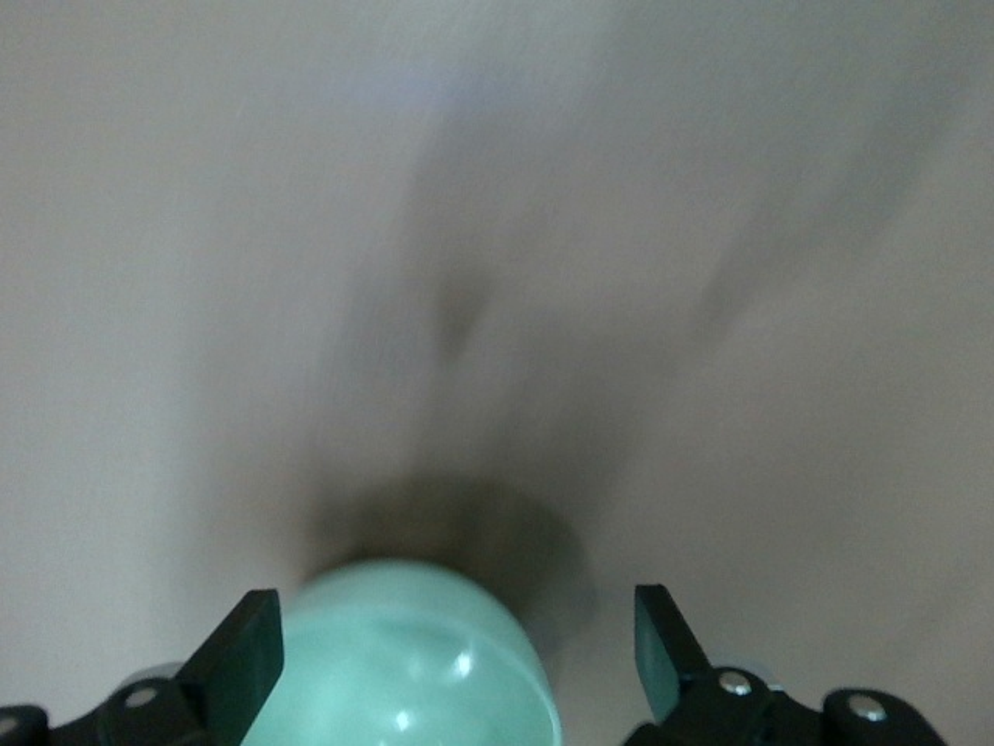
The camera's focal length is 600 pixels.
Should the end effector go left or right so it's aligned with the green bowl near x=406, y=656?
The green bowl? left.

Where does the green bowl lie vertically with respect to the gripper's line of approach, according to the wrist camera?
Target offset 2.8 in down.

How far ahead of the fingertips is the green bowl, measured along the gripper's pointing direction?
Looks like 3.3 in.

